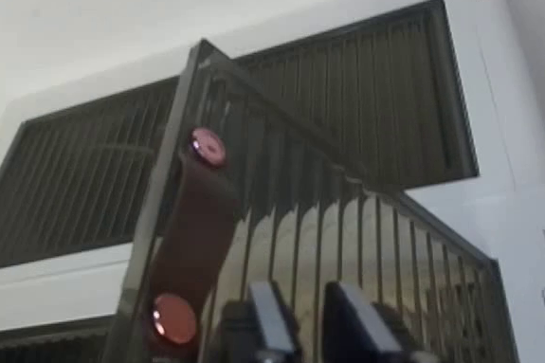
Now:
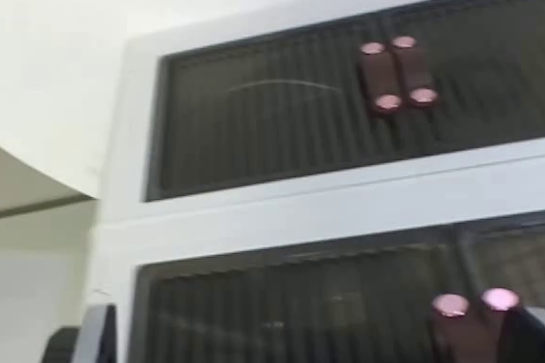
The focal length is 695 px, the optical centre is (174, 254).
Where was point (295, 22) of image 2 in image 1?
[137, 81]
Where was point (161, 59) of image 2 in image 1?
[22, 124]
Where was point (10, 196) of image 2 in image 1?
hidden
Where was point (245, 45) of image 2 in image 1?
[90, 108]
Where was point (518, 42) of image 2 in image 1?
[306, 101]
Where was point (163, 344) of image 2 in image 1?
out of view
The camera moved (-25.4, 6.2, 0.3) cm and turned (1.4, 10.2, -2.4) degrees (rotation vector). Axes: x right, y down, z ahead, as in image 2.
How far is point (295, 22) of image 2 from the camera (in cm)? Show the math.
In image 1: (137, 81)
Lens distortion: small
Corrected for the turn = (137, 81) rotated by (-1.4, -10.2, 2.4) degrees = (18, 91)
Disparity in x = 18 - 295 = -277 px
Pixels from centre = 18 - 174 = -156 px
Depth = (focal length · move right - pixels from centre · move ahead) / disparity = (695 · (-25.4) - (-156) · 0.3) / (-277) = (-17653 - (-46.8)) / (-277) = -17606.2 / (-277) = 63.6 cm
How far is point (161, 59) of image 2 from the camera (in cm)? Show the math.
In image 1: (22, 124)
Lens distortion: small
Corrected for the turn = (22, 124) rotated by (-1.4, -10.2, 2.4) degrees = (-108, 125)
Disparity in x = -108 - 161 = -269 px
Pixels from centre = -108 - 174 = -282 px
Depth = (focal length · move right - pixels from centre · move ahead) / disparity = (695 · (-25.4) - (-282) · 0.3) / (-269) = (-17653 - (-84.6)) / (-269) = -17568.4 / (-269) = 65.3 cm
